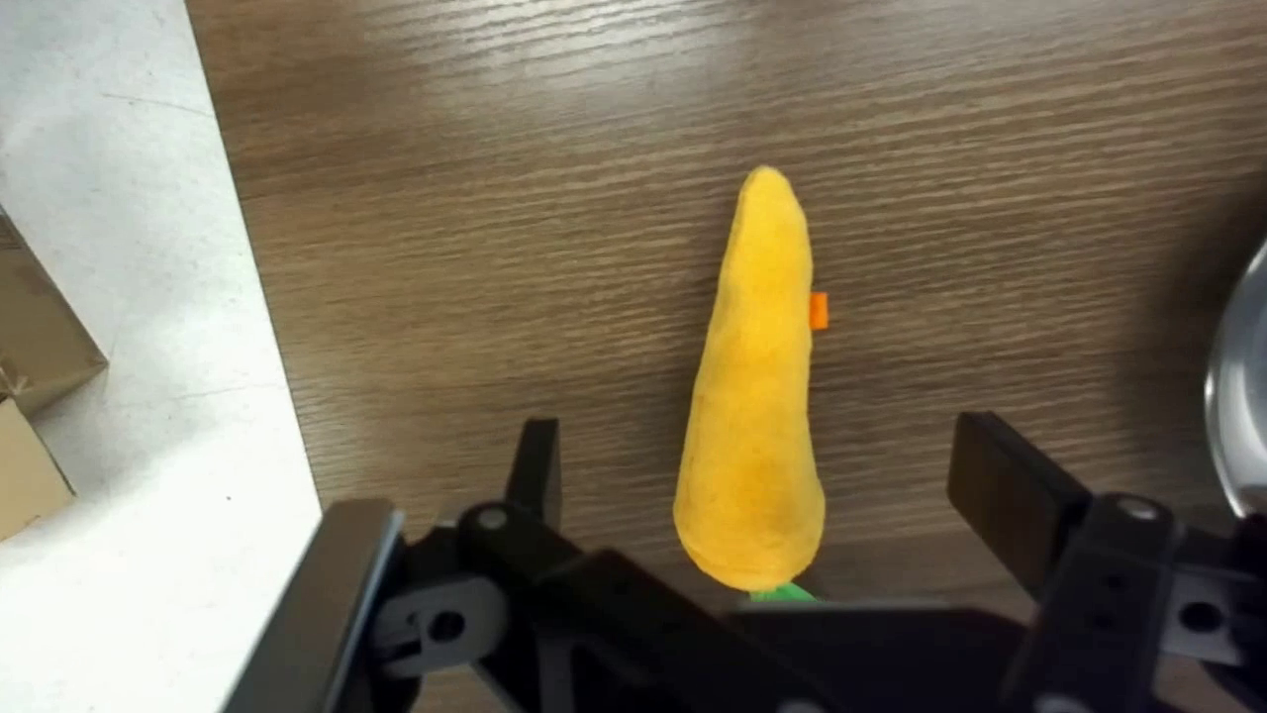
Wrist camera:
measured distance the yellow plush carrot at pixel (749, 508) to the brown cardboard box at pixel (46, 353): 112.8 centimeters
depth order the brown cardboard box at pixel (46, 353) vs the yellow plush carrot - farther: the brown cardboard box
